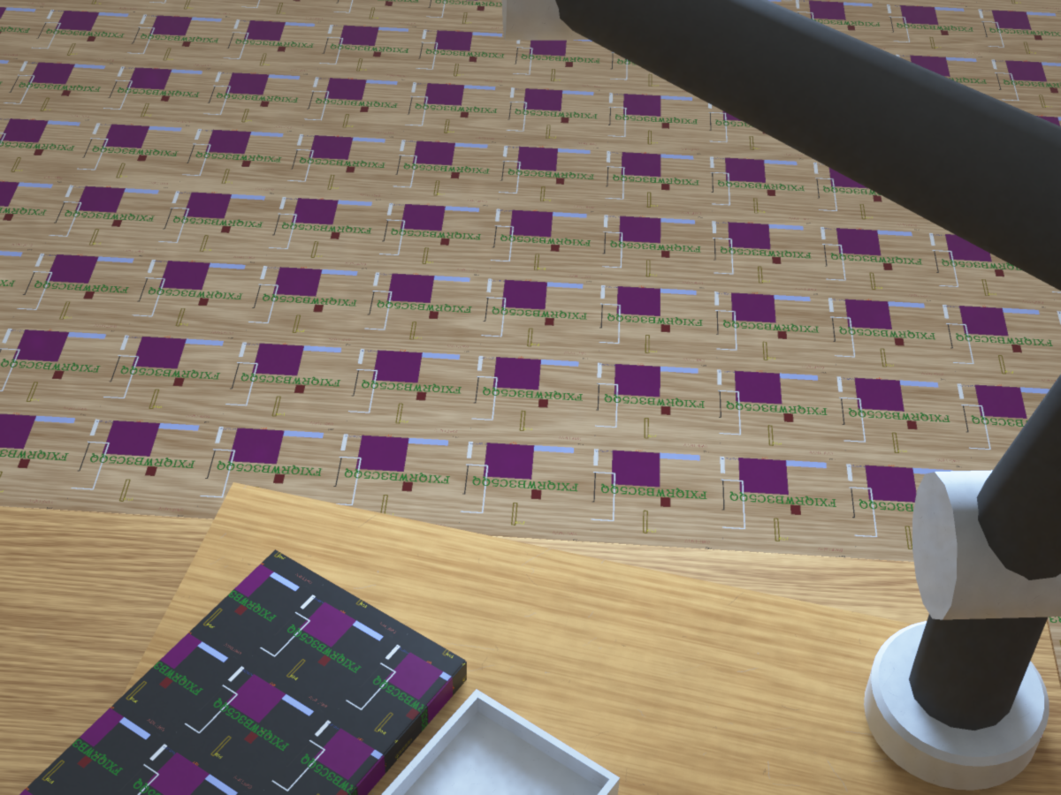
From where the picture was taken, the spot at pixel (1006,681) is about 97.0cm away.
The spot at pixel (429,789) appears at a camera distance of 99.9cm.
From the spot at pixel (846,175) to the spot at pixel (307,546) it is 49.4cm.
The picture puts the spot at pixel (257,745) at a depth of 99.8cm.
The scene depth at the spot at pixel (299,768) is 98.7cm.
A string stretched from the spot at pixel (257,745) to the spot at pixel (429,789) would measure 11.0cm.
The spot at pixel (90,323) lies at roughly 258.2cm from the camera.
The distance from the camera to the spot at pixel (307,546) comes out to 114.0cm.
